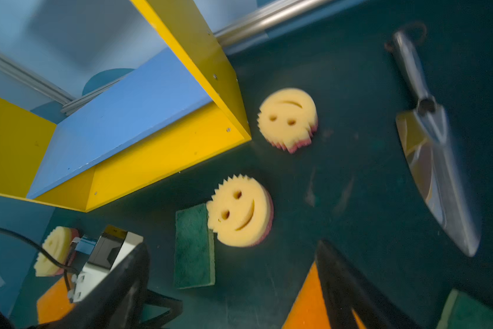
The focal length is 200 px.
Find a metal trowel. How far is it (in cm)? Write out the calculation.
Pixel: (433, 147)
Endpoints: (395, 33), (460, 249)
Size in the image = sqrt((460 - 395)**2 + (249 - 33)**2) = 226 px
Actual size ~ 29.7 cm
Depth = focal length * actual size / size in the image = 200 * 29.7 / 226 = 26.3 cm
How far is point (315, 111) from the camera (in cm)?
33.0
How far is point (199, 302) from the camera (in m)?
0.310
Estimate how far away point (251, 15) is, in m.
0.437
